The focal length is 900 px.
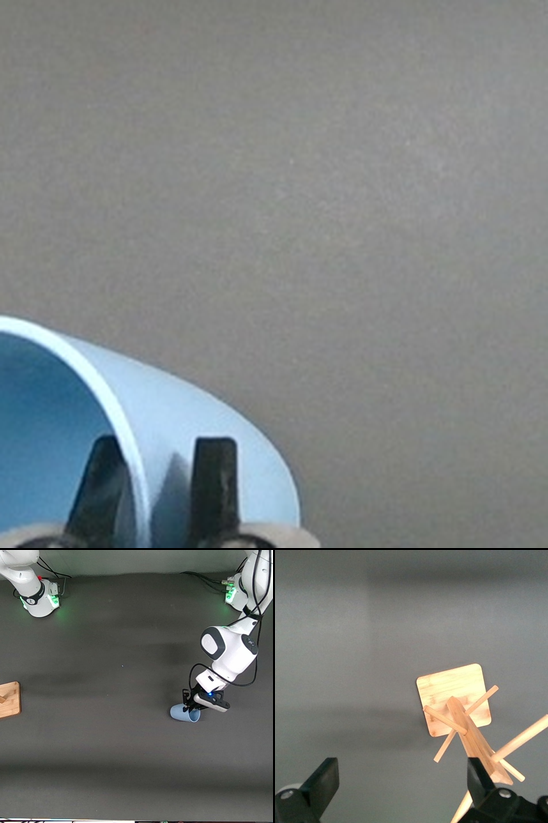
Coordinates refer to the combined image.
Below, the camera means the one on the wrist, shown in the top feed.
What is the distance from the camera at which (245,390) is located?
0.921 ft

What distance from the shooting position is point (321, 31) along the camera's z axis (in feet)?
1.071

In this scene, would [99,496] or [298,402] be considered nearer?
[99,496]

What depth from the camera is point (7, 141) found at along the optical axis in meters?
0.271

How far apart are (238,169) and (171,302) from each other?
52 mm

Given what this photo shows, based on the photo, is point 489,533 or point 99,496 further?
point 489,533

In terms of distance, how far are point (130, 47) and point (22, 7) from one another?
3.8 centimetres

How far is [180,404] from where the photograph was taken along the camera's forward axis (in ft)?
0.610

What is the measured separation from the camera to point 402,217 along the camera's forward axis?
1.046ft

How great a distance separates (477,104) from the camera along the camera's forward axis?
34.5 centimetres

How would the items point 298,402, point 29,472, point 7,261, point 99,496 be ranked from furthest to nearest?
1. point 298,402
2. point 7,261
3. point 29,472
4. point 99,496

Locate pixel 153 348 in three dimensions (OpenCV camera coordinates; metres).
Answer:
(-0.037, 0.022, 0.273)

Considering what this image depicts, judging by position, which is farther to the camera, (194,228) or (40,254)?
(194,228)

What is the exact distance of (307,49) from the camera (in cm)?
32.2

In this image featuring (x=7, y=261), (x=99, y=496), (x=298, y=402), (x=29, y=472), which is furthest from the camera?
(x=298, y=402)

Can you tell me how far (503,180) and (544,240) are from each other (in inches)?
1.06

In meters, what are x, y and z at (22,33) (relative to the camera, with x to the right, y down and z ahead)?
(-0.082, -0.078, 0.281)

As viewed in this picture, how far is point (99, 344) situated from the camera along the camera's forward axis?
0.267 m

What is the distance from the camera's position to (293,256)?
0.980 feet

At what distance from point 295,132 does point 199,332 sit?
3.18 inches

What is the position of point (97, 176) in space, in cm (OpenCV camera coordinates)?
(-5.6, -3.1, 27.9)

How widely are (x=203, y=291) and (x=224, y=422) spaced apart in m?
0.067

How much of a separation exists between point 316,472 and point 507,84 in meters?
0.173
